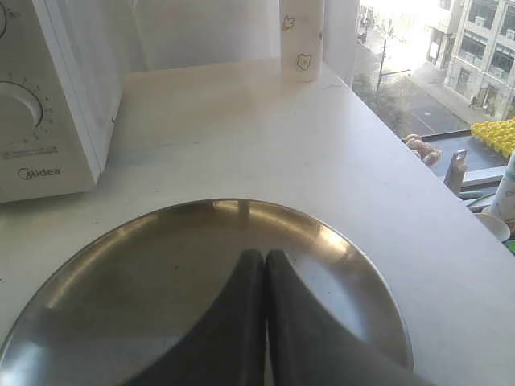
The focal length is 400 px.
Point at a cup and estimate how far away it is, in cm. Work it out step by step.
Pixel: (302, 37)
Opposite edges: (281, 41), (322, 41)
Size in the image = 322 − 281 = 41 px
Real size ≈ 6.4 cm
Distance = focal length × real size / size in the image = 400 × 6.4 / 41 = 62.4 cm
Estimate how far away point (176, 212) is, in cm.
34.3
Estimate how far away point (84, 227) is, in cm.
37.2
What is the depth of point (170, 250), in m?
0.32
